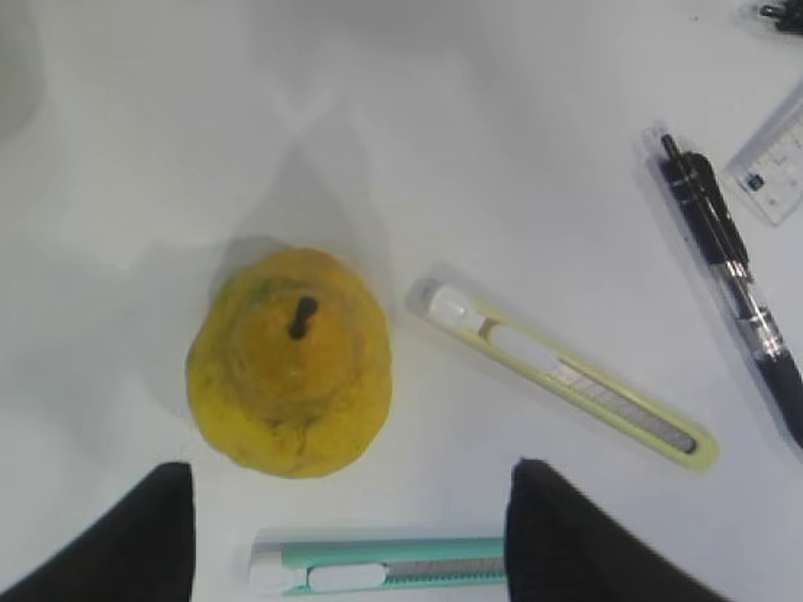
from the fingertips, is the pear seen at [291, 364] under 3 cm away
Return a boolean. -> false
